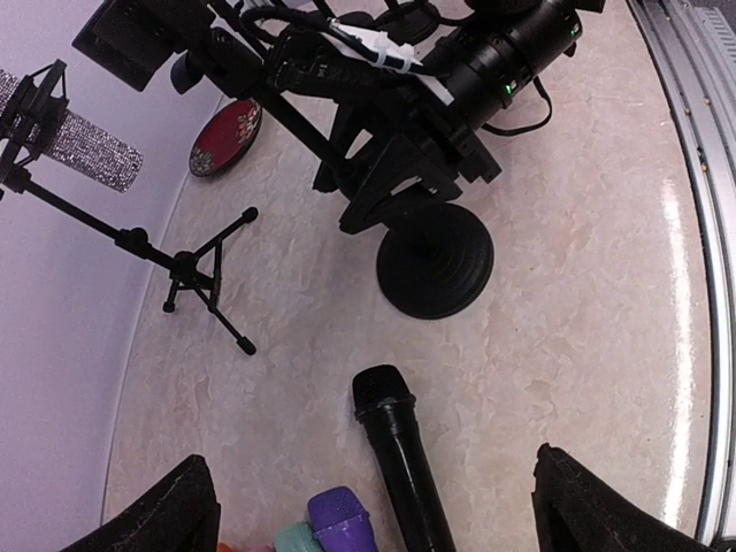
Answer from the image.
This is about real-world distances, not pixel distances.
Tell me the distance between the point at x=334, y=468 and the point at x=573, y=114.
41.6 centimetres
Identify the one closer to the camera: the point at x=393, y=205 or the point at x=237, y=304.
The point at x=393, y=205
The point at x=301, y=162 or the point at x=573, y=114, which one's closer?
The point at x=573, y=114
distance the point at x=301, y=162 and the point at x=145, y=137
31.5 centimetres
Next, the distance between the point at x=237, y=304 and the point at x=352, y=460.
23.5 centimetres
